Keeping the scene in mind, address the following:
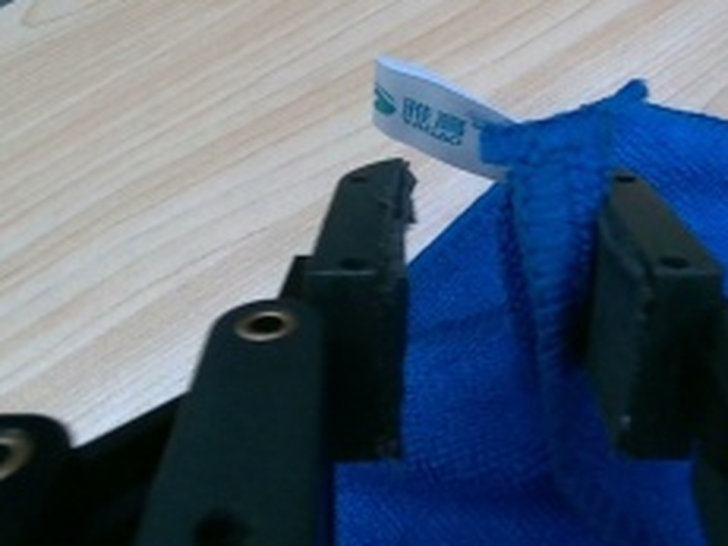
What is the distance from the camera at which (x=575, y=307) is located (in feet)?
0.327

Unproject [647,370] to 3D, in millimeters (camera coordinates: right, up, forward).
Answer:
(34, -12, 80)

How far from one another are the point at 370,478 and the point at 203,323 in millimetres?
62

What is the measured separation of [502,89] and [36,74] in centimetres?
15.2

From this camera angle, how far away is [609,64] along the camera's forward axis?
0.180 m

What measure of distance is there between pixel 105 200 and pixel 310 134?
6.1cm

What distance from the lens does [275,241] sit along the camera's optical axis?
0.596 ft

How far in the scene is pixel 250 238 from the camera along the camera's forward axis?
0.603ft

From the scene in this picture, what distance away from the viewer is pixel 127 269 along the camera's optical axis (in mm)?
189

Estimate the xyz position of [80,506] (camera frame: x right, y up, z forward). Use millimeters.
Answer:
(-26, -22, 69)

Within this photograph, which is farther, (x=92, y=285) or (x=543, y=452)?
(x=92, y=285)

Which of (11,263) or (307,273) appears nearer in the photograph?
(307,273)

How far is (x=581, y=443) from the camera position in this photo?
110 millimetres

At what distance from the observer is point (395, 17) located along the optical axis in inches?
8.09

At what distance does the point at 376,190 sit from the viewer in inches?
4.09

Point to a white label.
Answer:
[430,121]

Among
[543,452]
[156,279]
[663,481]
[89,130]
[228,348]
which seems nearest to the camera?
[228,348]
